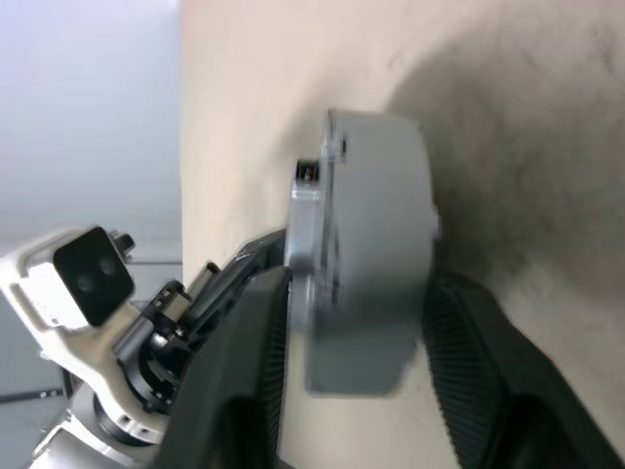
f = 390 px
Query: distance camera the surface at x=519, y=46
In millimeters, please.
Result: 91mm
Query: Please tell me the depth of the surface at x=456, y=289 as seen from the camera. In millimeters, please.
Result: 74mm
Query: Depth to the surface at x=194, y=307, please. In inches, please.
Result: 7.1in
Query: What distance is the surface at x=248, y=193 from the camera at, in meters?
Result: 0.306m
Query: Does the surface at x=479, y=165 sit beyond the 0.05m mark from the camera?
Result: yes
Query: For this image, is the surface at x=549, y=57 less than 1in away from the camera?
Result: no
